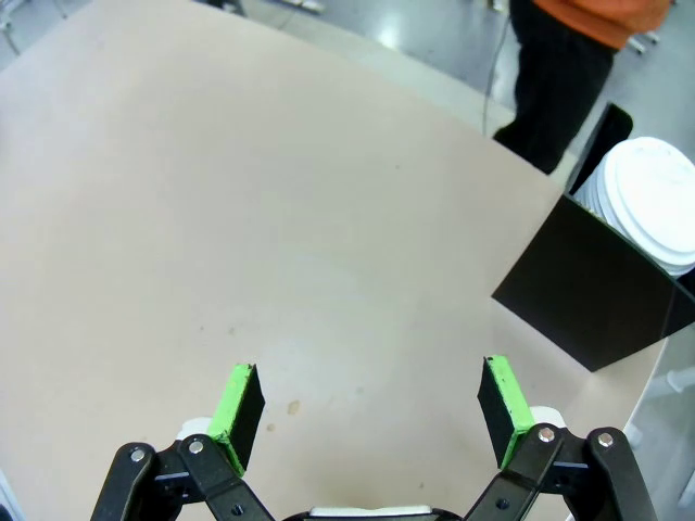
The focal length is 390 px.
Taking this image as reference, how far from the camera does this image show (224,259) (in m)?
0.328

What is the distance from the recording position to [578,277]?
0.211m

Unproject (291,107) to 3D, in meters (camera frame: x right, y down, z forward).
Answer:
(-0.062, -0.175, 0.403)

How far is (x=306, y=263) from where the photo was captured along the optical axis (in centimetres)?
32.3

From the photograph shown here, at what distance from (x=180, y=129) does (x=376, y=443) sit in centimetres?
37.8

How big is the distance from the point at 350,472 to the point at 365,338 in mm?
101

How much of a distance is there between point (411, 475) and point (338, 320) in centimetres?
12.9

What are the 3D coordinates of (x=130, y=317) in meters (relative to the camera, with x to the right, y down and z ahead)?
(-0.191, 0.043, 0.309)

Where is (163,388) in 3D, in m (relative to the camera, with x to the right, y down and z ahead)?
(-0.148, 0.095, 0.283)

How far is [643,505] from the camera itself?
2.61 inches

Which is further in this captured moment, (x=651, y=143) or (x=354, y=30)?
(x=354, y=30)

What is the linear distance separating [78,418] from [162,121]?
338mm

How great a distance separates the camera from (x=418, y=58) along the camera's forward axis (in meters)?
1.834

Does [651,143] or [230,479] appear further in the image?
[651,143]

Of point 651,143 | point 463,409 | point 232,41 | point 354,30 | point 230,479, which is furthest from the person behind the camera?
point 354,30

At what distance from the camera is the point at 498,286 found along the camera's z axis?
28.3 cm

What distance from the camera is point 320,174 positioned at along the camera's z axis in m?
0.362

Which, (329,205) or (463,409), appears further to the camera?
(329,205)

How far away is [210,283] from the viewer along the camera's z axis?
31.9 centimetres

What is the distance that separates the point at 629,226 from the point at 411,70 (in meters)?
1.882

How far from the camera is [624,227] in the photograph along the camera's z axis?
178 millimetres

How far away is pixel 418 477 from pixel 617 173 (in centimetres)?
23.5

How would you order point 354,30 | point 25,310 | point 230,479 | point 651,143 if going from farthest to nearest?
point 354,30 > point 25,310 > point 651,143 > point 230,479
